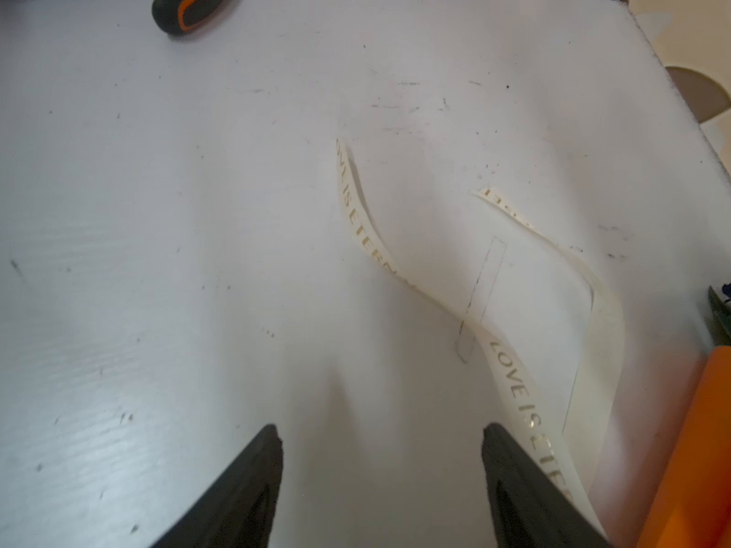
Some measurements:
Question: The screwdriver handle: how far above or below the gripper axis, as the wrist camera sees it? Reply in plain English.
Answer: Looks like 0.128 meters up.

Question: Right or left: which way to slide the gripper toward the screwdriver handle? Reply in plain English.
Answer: The screwdriver handle? left.

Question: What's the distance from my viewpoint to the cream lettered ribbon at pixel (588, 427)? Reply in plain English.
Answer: The depth is 0.197 meters.

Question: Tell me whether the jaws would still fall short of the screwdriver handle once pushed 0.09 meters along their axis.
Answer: yes

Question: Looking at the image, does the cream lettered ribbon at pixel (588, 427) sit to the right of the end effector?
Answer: yes

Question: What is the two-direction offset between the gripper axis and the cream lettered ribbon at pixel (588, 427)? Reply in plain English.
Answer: Go 0.134 meters right and 0.087 meters down.

